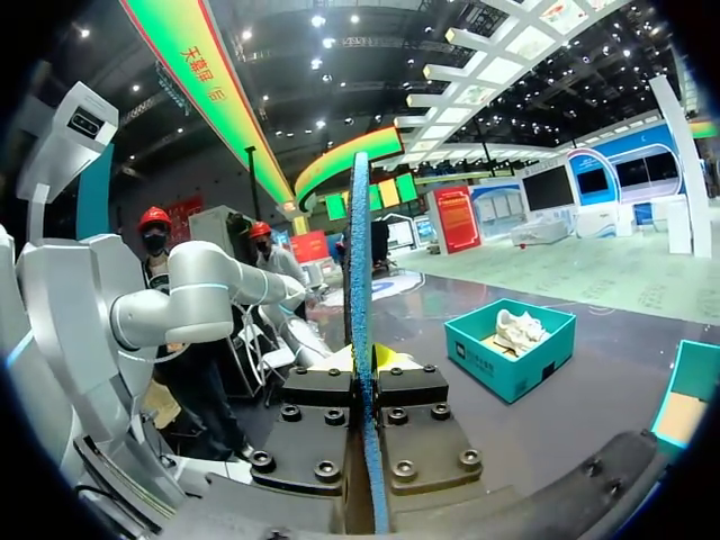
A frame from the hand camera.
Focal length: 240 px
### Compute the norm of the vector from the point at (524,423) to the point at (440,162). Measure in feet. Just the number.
32.1

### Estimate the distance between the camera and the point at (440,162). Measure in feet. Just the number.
28.7

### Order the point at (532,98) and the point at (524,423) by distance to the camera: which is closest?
point at (524,423)

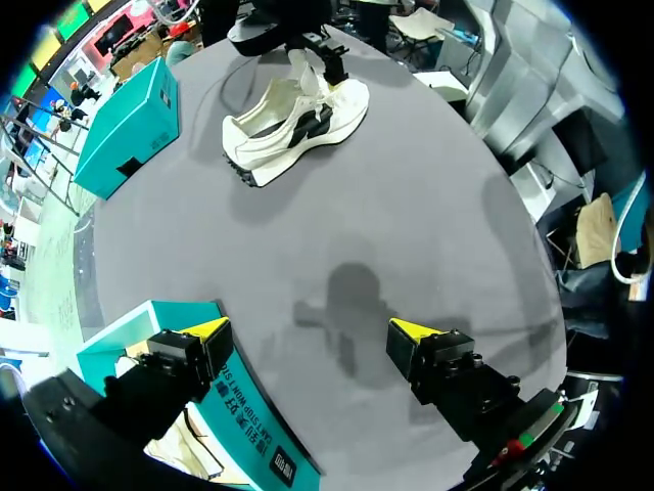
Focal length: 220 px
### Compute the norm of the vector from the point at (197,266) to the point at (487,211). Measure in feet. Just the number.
1.7

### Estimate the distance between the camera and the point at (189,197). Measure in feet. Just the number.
1.1

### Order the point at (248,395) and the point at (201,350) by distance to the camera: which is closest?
point at (201,350)

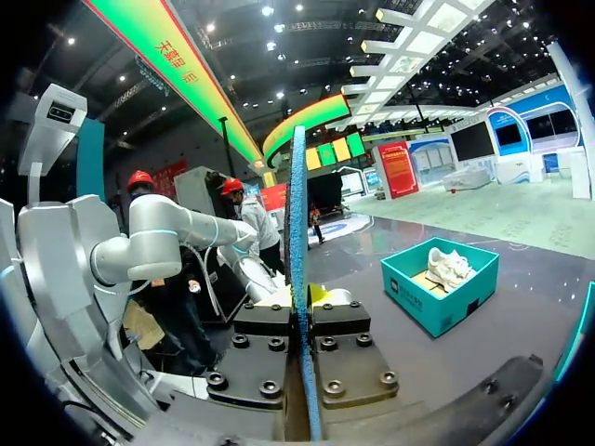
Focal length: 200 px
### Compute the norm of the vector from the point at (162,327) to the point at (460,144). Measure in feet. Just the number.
29.1

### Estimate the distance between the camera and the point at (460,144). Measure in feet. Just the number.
17.2

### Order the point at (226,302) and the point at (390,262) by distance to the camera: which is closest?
point at (390,262)

